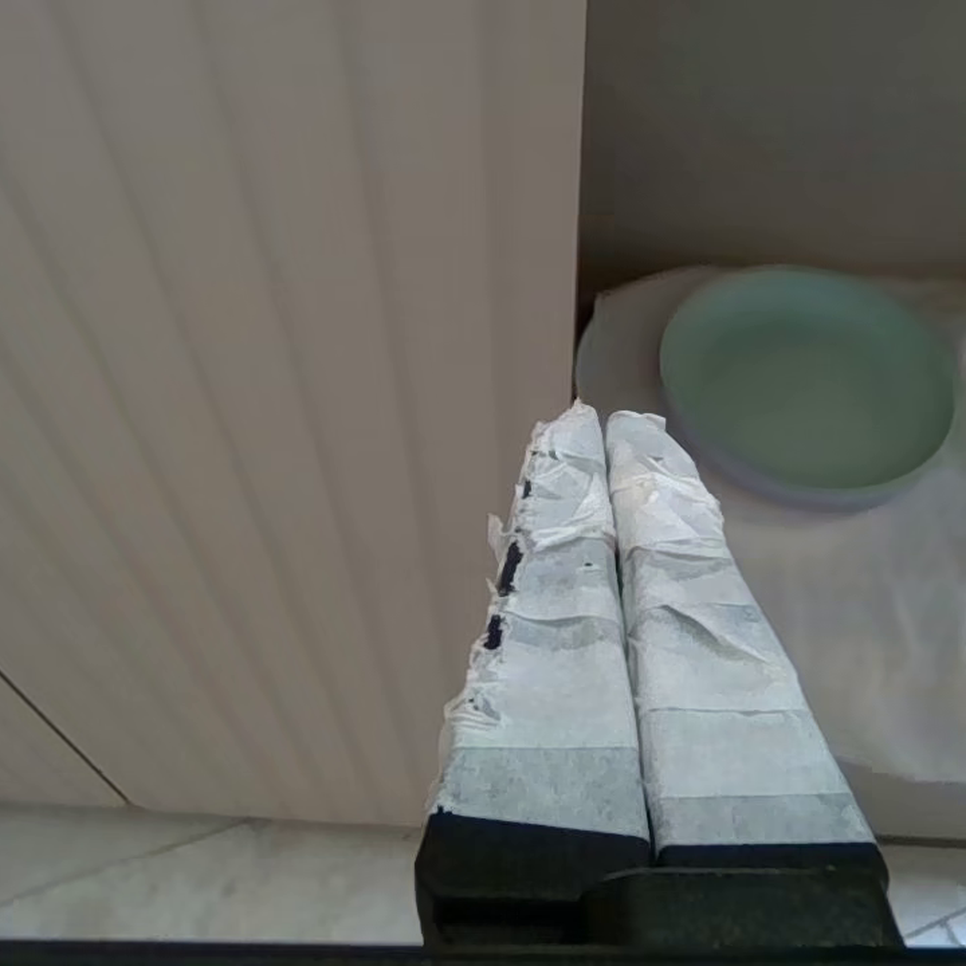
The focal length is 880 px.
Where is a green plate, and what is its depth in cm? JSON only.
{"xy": [805, 370], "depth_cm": 61.4}
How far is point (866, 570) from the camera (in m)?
0.534
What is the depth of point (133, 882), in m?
0.853
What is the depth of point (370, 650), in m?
0.553
